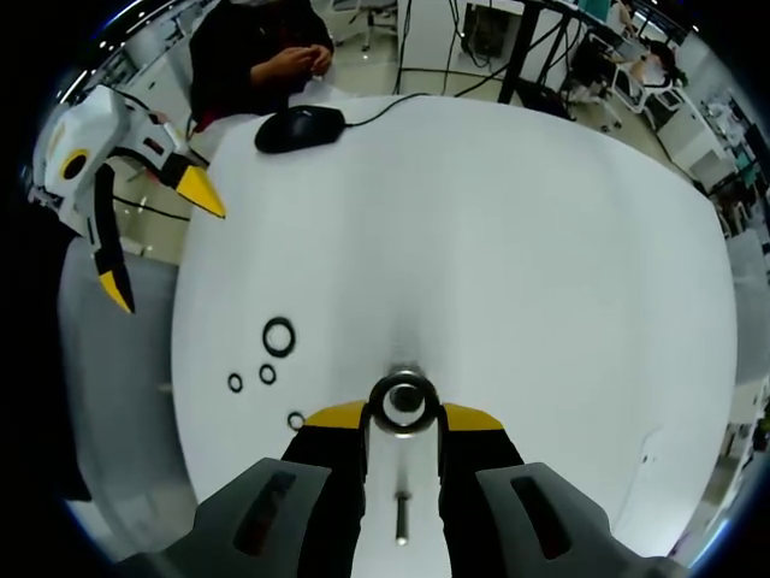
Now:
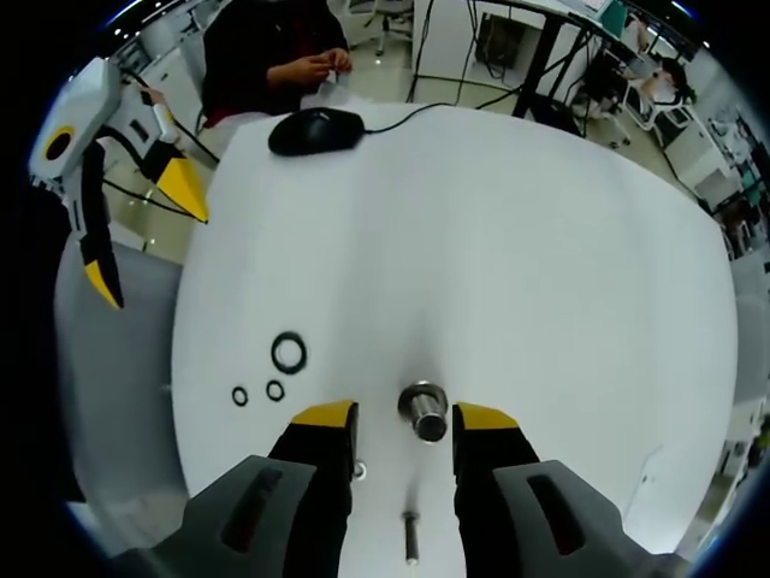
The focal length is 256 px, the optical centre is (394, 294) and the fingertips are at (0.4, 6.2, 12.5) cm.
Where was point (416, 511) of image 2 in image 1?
[409, 491]
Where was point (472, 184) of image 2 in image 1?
[453, 170]
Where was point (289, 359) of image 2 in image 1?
[279, 343]
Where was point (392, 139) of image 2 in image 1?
[375, 131]
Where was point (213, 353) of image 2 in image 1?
[210, 343]
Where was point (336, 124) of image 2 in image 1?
[318, 120]
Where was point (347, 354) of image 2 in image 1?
[335, 339]
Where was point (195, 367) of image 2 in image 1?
[193, 359]
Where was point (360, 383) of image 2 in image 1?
[350, 370]
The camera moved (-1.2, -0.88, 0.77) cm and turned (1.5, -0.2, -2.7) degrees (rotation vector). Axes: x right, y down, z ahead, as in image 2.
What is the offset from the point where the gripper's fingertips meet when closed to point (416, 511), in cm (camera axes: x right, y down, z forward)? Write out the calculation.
Same point in image 1: (409, 491)
Lens distortion: too large to triangulate
Depth ≈ 16.1 cm
Right of the camera ≈ 1.9 cm
Down from the camera ≈ 18.7 cm
From the fingertips = (right, down, depth) − fingertips = (1.9, 18.7, 16.1) − (0.4, 6.2, 12.5) = (1.5, 12.5, 3.6) cm
If I closed now, would that point be between the fingertips? no
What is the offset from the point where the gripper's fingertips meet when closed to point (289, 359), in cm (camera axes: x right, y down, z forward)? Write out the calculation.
Same point in image 1: (279, 343)
Lens distortion: too large to triangulate
Depth ≈ 19.3 cm
Right of the camera ≈ -8.7 cm
Down from the camera ≈ 5.4 cm
From the fingertips = (right, down, depth) − fingertips = (-8.7, 5.4, 19.3) − (0.4, 6.2, 12.5) = (-9.1, -0.8, 6.8) cm
If I closed now, would that point be between the fingertips? no
